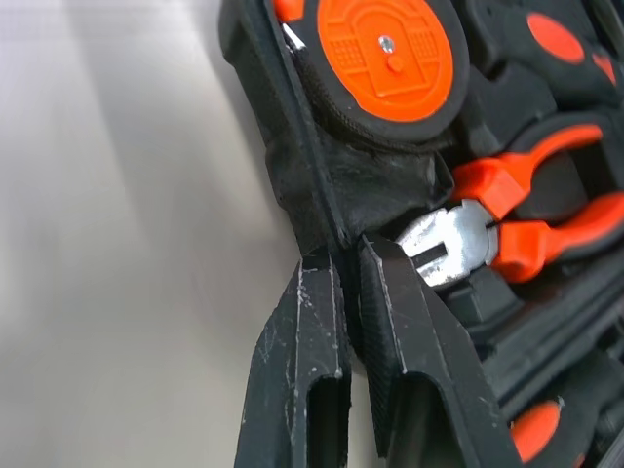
[INFO] the point at (152, 175) camera depth (cm): 11.2
[INFO] camera-nearest of the point at (108, 195) and the point at (318, 328): point at (318, 328)
[INFO] the point at (51, 173) z distance from camera (cm): 10.1
[INFO] the point at (526, 448) depth from viewpoint (cm): 12.1
[INFO] the point at (245, 25) range from camera (cm): 9.9
[INFO] distance between the point at (526, 448) and the point at (318, 328) (cm): 10.2
